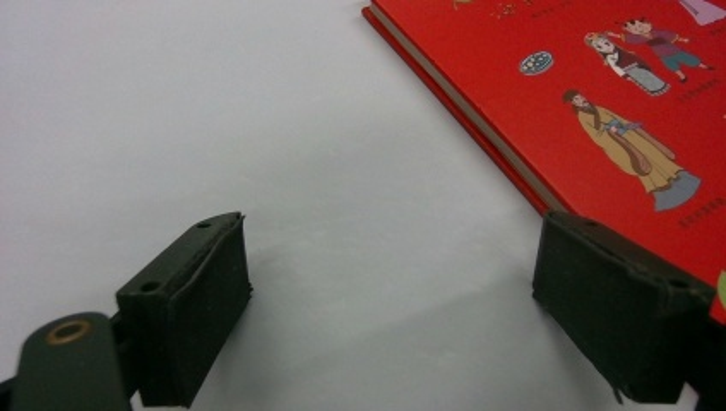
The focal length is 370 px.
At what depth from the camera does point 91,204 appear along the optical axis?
11.4 cm

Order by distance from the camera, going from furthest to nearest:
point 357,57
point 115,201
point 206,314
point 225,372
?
point 357,57
point 115,201
point 225,372
point 206,314

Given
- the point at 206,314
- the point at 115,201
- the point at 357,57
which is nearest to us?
the point at 206,314

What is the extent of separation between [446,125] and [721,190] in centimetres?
7.8

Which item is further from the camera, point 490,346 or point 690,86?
point 690,86

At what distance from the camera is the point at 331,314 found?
0.098m

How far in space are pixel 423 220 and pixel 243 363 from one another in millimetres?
62

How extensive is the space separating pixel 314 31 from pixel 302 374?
130mm

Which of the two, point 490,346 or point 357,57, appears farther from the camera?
point 357,57

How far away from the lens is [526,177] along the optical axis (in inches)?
4.39

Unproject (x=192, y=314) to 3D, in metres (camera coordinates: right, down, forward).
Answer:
(-0.031, 0.019, 0.066)

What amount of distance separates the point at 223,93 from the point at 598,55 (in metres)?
0.134

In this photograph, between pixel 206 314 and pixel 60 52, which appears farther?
pixel 60 52

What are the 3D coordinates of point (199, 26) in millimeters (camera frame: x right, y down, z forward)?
(-69, -76, 155)

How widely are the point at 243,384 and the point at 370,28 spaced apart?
138 mm

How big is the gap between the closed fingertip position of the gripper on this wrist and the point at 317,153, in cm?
3.6

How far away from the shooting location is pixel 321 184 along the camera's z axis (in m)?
0.118

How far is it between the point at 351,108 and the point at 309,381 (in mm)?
89

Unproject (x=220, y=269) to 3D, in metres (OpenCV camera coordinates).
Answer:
(-0.029, 0.013, 0.075)

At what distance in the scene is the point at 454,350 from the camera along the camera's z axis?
94 mm

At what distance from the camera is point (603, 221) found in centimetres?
9.8

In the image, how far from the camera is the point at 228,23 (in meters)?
0.157

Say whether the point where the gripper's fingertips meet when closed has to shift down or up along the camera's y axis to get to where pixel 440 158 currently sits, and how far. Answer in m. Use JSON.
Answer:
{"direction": "up", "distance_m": 0.023}

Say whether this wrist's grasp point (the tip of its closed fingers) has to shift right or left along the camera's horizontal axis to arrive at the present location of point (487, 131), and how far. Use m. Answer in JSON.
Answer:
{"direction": "right", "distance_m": 0.030}

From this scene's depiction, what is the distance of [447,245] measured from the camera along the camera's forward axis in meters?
0.107

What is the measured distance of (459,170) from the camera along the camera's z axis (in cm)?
12.0

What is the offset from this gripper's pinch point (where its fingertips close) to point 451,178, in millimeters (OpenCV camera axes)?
(18, -16, 5)
